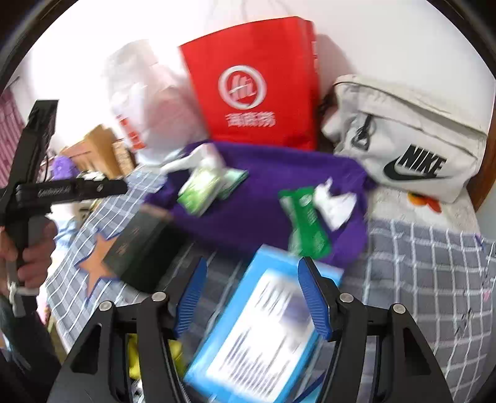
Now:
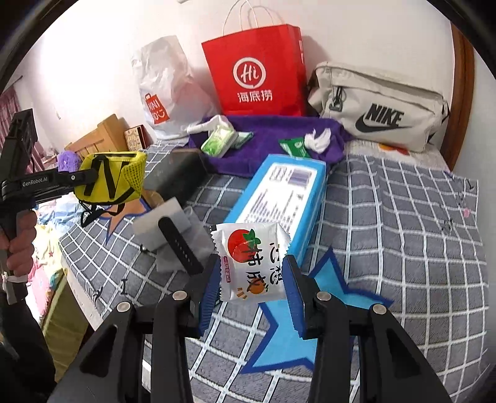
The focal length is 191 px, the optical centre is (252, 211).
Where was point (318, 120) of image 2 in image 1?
[334, 159]
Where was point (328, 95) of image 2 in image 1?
[350, 124]
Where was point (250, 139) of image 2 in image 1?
[244, 182]
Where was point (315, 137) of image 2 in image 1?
[330, 195]
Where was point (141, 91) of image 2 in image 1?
[112, 111]
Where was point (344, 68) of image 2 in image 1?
[378, 89]
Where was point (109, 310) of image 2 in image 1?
hidden
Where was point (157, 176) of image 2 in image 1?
[118, 253]
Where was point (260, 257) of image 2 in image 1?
out of view
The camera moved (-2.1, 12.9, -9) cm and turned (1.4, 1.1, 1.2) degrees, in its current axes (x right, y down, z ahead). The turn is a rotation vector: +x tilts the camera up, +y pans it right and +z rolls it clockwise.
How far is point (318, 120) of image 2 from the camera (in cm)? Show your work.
Same point in image 1: (334, 159)
Lens distortion: too large to triangulate
Depth ≈ 39.3 cm
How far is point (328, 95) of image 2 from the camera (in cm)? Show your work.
Same point in image 1: (350, 124)
Lens distortion: too large to triangulate
Depth ≈ 36.6 cm
